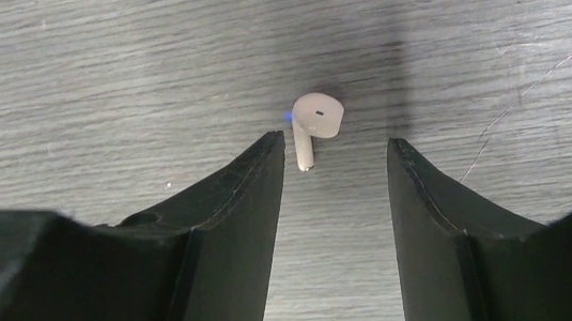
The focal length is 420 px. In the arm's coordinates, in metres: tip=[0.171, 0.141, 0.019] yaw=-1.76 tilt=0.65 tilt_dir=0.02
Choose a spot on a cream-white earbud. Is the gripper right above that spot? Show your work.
Cream-white earbud: at (318, 111)
Spot straight below the gripper: (338, 142)
Gap right in the picture ≈ -0.007 m
Gap up in the picture ≈ 0.013 m
Picture right, in the arm's axes = (cos(yaw), sin(yaw)) = (cos(-1.76), sin(-1.76)) = (-0.188, -0.982)
Picture up, in the arm's axes = (-sin(yaw), cos(yaw)) = (0.982, -0.188)
Move = gap right × picture right + gap up × picture up = -0.007 × (-0.188, -0.982) + 0.013 × (0.982, -0.188) = (0.014, 0.004) m
Target = tip + move = (0.171, 0.141) + (0.014, 0.004) = (0.185, 0.145) m
Length of the move = √(0.014² + 0.004²) = 0.015 m
Lined up (within 0.02 m)? 0.015 < 0.02, so yes
